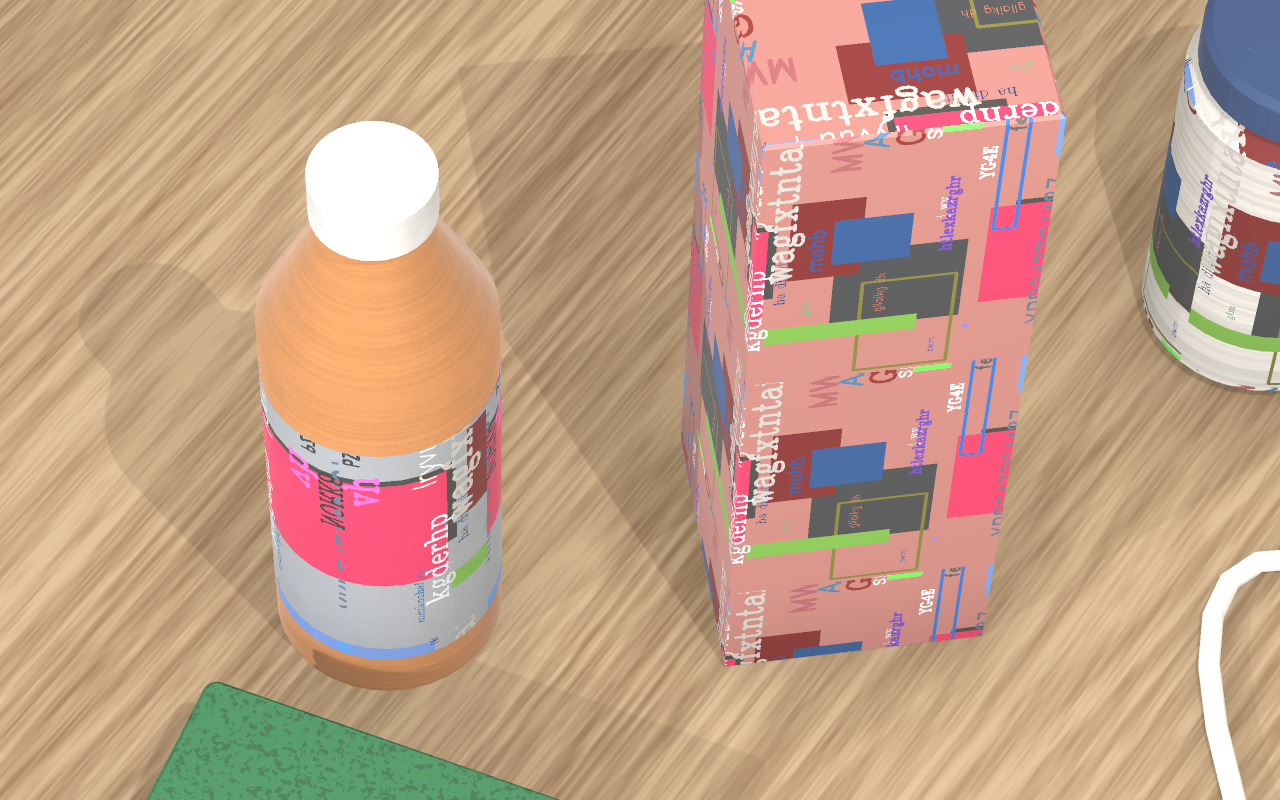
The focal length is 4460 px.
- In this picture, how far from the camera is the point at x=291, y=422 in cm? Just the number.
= 104.7
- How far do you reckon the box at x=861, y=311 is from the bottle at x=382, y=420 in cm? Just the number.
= 11.4
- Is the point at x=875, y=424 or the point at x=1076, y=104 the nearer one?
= point at x=875, y=424
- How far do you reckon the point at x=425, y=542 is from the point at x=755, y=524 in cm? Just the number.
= 8.0
